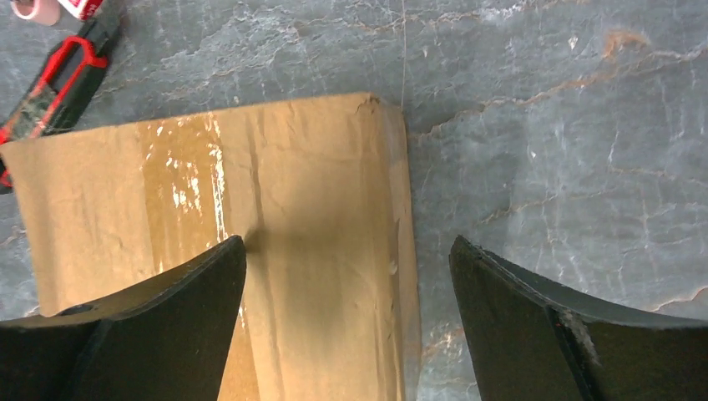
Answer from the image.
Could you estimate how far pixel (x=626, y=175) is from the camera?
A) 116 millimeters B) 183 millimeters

B

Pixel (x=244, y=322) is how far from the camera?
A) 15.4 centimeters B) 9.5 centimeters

A

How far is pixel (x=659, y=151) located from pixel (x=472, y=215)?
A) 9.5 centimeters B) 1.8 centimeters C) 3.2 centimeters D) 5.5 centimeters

A

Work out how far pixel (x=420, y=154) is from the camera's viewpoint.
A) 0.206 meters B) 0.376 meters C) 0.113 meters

A

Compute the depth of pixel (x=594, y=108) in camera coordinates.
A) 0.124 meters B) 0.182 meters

B

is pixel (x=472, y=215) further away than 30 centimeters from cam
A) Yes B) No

B

